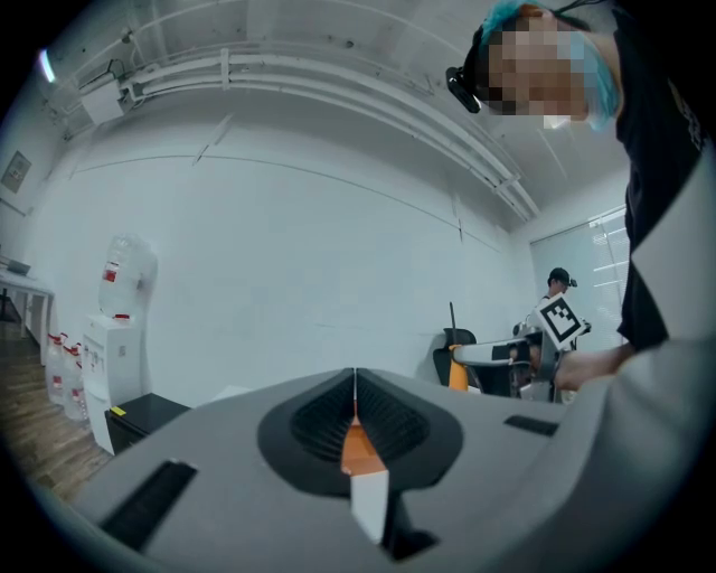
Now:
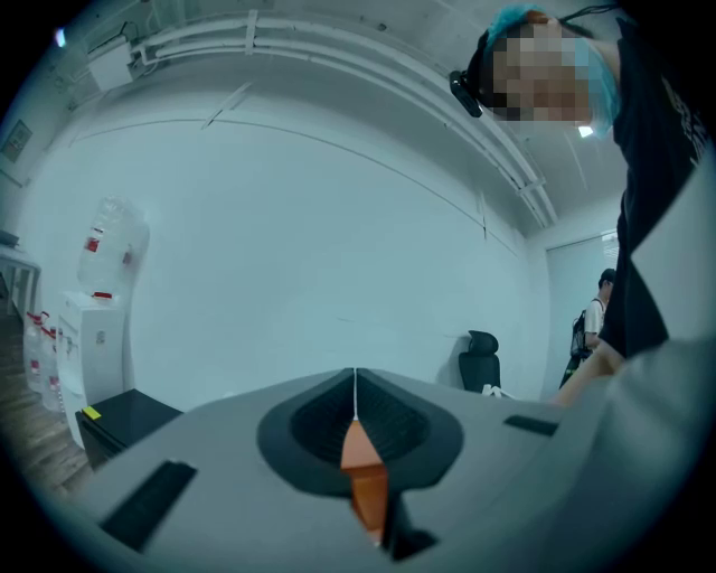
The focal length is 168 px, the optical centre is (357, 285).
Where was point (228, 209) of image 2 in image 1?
[222, 240]
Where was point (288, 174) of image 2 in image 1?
[269, 204]
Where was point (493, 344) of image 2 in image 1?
[471, 339]
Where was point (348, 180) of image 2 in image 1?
[321, 204]
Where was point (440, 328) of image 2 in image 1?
[414, 328]
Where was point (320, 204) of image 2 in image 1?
[297, 228]
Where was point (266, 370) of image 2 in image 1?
[261, 370]
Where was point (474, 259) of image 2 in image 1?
[449, 260]
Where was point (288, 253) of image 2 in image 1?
[273, 273]
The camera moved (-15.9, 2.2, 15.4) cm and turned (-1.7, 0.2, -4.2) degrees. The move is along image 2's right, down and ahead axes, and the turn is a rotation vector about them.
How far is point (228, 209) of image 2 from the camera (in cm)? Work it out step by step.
Same point in image 1: (222, 240)
Lens distortion: too large to triangulate
Depth ≈ 69.4 cm
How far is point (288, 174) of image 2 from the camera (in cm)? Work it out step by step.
Same point in image 1: (269, 204)
Lens distortion: too large to triangulate
Depth ≈ 82.7 cm
